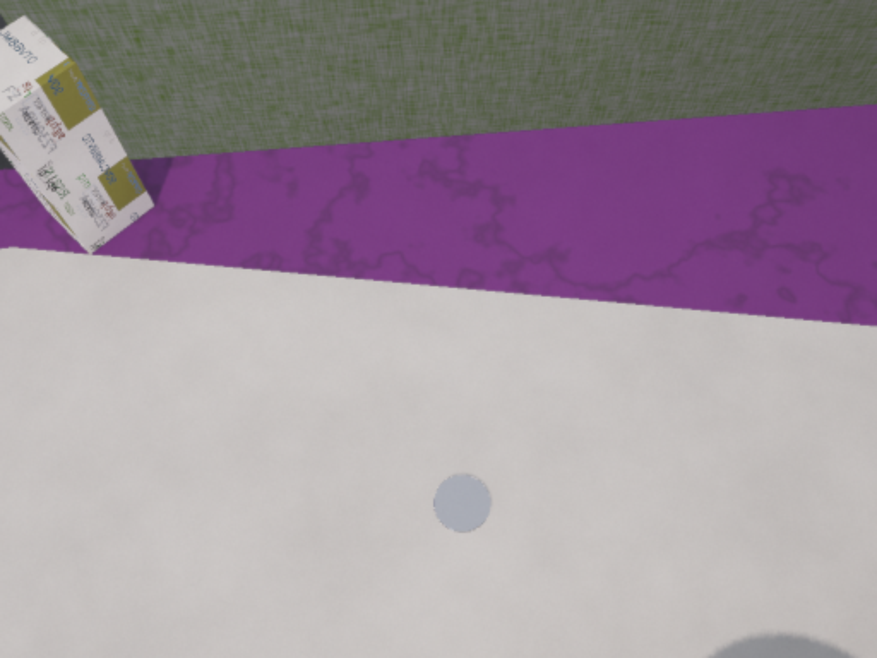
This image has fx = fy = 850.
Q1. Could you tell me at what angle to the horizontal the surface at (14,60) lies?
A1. roughly 0 degrees

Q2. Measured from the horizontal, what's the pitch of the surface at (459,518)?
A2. roughly 0 degrees

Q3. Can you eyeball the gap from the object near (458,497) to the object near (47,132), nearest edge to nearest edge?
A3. roughly 18.2cm

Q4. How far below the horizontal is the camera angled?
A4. roughly 66 degrees

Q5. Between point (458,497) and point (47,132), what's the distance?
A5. roughly 20.5cm

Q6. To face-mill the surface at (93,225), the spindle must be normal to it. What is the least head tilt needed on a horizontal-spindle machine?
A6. roughly 0 degrees

